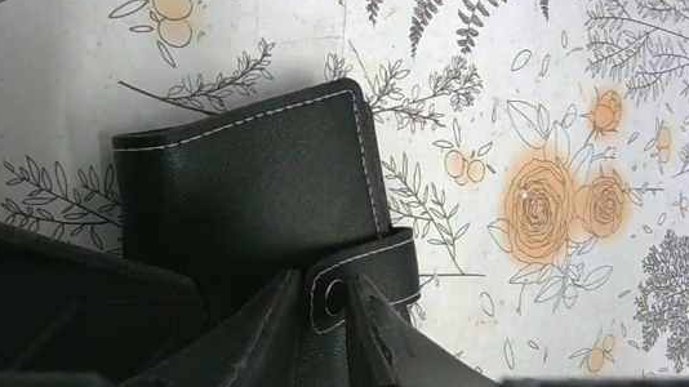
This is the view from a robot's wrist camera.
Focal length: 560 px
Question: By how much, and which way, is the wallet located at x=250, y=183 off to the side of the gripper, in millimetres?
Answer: 16 millimetres left

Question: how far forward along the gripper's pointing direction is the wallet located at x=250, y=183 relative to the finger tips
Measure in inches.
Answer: 0.5 inches

